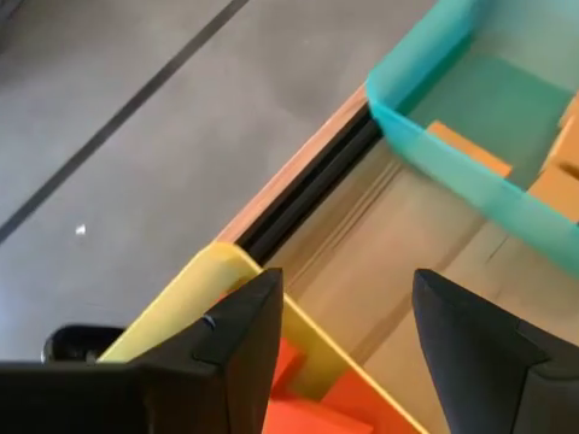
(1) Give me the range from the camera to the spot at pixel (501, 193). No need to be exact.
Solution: 20 cm.
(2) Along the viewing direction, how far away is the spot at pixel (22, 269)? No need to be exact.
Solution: 153 cm.
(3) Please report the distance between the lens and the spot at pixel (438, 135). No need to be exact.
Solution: 26 cm.
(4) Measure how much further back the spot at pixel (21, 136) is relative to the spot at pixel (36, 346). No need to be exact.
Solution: 48 cm.
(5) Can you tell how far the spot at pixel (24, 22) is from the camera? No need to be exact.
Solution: 221 cm.
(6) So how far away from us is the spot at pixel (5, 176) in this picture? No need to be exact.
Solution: 178 cm.
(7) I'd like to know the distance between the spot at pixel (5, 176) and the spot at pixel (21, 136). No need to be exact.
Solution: 20 cm.
